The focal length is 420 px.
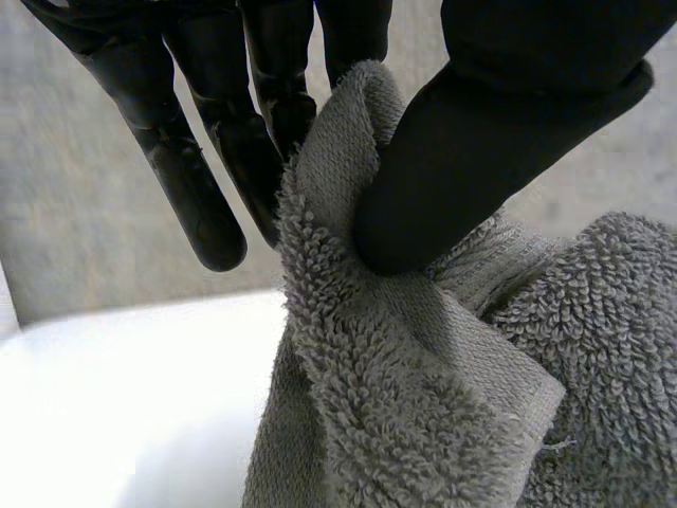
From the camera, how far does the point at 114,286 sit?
21.89 inches

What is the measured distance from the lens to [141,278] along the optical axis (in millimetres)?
560

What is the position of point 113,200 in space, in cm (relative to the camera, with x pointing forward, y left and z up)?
(53.2, 29.1, 7.3)

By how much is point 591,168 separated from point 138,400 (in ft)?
2.267

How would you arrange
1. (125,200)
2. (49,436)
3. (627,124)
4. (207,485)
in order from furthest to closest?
(627,124) → (125,200) → (49,436) → (207,485)

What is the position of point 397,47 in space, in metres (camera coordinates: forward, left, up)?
(0.554, -0.077, 0.282)

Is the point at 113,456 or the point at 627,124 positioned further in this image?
the point at 627,124

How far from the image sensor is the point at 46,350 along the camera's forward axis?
43.9 cm

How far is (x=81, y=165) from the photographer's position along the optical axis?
51.6 cm

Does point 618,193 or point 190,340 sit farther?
point 618,193

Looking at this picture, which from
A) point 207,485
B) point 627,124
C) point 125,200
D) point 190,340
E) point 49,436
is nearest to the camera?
point 207,485

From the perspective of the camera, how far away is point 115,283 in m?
0.555

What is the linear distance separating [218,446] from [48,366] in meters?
0.245

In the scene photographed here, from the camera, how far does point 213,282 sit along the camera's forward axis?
0.578m

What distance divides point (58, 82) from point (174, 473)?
48.1cm

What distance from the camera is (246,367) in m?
0.366

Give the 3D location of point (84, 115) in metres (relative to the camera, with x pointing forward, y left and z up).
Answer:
(0.504, 0.312, 0.173)

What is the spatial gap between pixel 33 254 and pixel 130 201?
0.463 ft

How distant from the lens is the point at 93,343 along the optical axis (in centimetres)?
44.9

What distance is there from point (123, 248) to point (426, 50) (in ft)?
1.597

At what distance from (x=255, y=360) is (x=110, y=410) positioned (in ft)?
0.393

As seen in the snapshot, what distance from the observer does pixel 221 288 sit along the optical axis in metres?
0.582
